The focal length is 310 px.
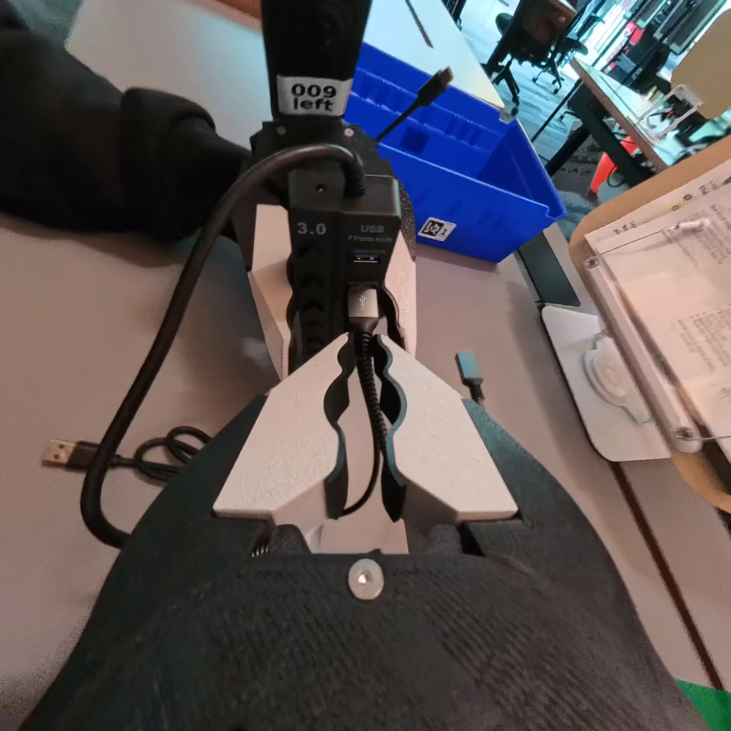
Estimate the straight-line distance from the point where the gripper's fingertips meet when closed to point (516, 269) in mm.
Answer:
425

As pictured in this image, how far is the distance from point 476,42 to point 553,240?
15.350 ft

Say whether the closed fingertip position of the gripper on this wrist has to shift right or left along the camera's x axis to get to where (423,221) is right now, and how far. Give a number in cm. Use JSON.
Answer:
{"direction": "right", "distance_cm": 7.1}

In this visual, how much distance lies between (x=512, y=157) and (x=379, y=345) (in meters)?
0.51

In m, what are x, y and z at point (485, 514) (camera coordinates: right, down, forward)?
(0.025, 0.031, 0.063)

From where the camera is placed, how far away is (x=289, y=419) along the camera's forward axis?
0.281 feet

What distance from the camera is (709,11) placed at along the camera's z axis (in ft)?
5.35

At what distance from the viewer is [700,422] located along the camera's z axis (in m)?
0.27

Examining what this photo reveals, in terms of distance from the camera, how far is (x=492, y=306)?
417mm

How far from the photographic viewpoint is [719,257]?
11.32 inches

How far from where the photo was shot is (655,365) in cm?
29.7

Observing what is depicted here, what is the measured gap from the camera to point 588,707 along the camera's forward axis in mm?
38

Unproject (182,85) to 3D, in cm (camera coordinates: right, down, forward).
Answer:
(-22.1, -33.9, 37.1)

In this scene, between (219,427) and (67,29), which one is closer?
(219,427)

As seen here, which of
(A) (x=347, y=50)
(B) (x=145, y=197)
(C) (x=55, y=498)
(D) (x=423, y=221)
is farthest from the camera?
(D) (x=423, y=221)

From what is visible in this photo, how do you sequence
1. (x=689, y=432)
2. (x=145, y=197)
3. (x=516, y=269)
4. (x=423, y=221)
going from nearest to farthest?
1. (x=145, y=197)
2. (x=689, y=432)
3. (x=423, y=221)
4. (x=516, y=269)

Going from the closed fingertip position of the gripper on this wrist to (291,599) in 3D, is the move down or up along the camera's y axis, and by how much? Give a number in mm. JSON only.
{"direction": "down", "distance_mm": 50}

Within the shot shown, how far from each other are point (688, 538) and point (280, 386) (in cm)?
53.2

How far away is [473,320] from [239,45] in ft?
1.75

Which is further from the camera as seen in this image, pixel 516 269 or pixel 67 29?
pixel 67 29

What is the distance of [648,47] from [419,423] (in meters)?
4.80

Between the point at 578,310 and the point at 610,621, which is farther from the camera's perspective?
the point at 578,310

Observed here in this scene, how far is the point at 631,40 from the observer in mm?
3111

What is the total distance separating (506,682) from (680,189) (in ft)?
1.55

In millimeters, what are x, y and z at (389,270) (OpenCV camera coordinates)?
(13, -53, 172)

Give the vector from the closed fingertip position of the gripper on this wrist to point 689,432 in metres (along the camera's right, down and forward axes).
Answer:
(0.280, 0.072, 0.112)

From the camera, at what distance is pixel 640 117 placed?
1413mm
